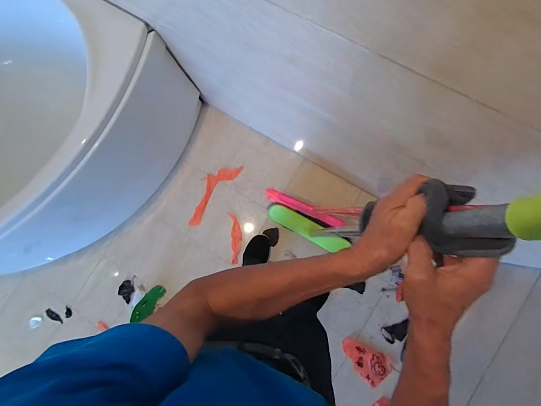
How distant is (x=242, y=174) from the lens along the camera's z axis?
53.99 inches

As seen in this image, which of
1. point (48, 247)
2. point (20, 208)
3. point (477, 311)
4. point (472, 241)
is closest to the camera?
point (472, 241)

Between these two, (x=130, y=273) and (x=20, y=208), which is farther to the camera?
(x=130, y=273)

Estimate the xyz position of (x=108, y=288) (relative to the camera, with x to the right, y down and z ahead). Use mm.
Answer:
(-716, 378, 1267)

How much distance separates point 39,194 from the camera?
0.82 metres

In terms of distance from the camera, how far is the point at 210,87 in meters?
1.22

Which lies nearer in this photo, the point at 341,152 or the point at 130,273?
the point at 341,152

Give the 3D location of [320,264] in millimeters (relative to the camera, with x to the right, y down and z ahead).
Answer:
(58, 70, 330)

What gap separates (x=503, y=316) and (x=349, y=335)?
53.7 cm

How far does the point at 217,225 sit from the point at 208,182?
8.22 inches

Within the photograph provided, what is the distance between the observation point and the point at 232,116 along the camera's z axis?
4.568 feet

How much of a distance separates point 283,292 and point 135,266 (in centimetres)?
117.4

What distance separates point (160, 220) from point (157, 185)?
0.17 m

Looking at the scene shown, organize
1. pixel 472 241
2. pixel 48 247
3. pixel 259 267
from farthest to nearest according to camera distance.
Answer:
1. pixel 48 247
2. pixel 259 267
3. pixel 472 241

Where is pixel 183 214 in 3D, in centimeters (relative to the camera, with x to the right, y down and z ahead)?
(-41.0, 5.3, 135.4)

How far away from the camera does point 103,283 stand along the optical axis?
1.27 meters

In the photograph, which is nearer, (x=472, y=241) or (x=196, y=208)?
(x=472, y=241)

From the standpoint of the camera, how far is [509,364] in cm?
85.1

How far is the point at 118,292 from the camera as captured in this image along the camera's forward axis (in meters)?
1.27

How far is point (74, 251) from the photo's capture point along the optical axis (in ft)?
4.22

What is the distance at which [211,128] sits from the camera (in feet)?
4.61

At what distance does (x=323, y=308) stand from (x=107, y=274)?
0.96 m

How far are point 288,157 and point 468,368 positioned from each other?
102.7cm
